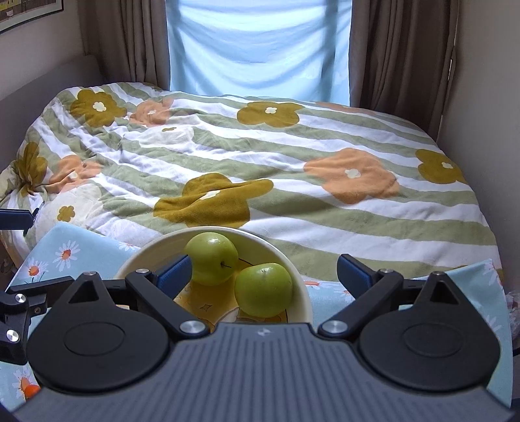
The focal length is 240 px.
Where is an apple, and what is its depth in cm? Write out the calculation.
Location: (214, 255)
Edge pixels: (205, 232), (219, 284)
Apparent size = √((219 - 205)² + (284 - 232)²) = 54 px
True size ≈ 5.2 cm
Depth = focal length · true size / apparent size = 240 · 5.2 / 54 = 23.1 cm
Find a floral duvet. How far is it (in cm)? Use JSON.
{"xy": [130, 163], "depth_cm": 76.2}
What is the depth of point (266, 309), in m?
0.20
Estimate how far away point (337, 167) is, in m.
0.70
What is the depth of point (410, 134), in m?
0.90
